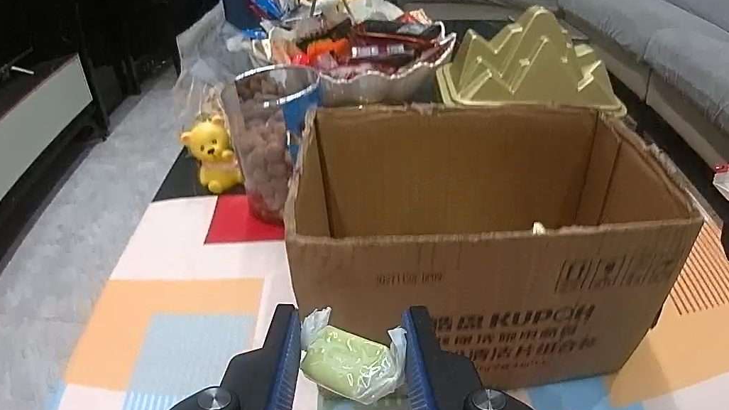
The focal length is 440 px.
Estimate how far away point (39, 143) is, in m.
1.197
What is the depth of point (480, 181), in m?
0.345
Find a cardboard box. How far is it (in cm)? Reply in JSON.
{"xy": [409, 203], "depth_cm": 36.0}
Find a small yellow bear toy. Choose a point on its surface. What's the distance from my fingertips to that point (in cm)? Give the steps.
Where the fingertips would meet: at (349, 321), depth ≈ 13.1 cm
Small yellow bear toy: at (207, 139), depth ≈ 48.4 cm
Ahead = object depth - fingertip depth = 48.4 - 13.1 = 35.3 cm
Right of the fingertips ≈ -16.6 cm
Down from the fingertips ≈ -11.4 cm
Distance = √(ahead² + right² + down²) = √(35.3² + (-16.6)² + (-11.4)²) = 40.6 cm
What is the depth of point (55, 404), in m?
0.290
